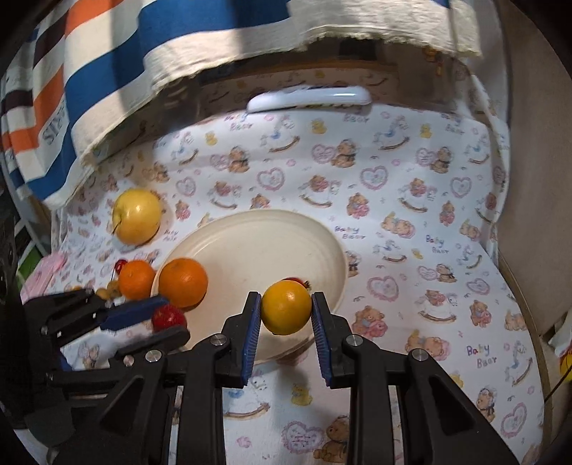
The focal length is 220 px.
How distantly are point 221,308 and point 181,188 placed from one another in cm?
20.6

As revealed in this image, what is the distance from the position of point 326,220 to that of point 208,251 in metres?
0.156

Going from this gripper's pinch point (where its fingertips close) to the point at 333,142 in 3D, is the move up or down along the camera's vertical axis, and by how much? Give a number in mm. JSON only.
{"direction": "up", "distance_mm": 150}

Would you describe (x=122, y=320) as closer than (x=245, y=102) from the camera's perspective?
Yes

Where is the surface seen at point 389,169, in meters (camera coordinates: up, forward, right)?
(0.089, 0.242, 0.129)

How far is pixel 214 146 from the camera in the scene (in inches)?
9.84

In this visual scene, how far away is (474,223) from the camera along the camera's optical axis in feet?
0.775

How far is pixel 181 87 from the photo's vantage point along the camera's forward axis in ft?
0.746

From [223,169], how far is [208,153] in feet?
0.099

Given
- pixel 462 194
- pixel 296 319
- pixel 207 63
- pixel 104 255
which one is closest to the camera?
pixel 296 319

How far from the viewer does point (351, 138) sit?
8.81 inches

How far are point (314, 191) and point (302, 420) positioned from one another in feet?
0.830

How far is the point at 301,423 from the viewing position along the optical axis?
11.3 cm

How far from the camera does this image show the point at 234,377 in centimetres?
6.4

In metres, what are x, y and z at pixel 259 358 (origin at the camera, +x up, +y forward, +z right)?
(-0.083, 0.139, -0.019)

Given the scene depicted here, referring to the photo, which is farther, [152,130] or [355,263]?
[152,130]

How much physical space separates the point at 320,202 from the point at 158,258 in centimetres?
23.9

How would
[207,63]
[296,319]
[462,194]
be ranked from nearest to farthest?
[296,319], [207,63], [462,194]

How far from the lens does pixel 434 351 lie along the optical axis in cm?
14.0

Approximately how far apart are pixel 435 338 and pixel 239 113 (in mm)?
323

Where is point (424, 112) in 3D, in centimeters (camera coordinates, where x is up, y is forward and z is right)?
(15.0, 18.5, 16.2)

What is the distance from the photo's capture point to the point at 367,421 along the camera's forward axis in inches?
1.62

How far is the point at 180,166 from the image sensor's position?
275 millimetres

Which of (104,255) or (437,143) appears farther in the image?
(104,255)

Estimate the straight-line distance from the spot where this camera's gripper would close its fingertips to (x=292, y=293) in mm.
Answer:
20

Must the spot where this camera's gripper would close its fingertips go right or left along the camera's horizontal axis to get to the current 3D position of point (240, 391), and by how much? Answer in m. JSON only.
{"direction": "left", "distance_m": 0.036}

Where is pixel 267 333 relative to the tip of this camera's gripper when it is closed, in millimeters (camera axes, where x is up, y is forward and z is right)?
(-41, 44, -17)
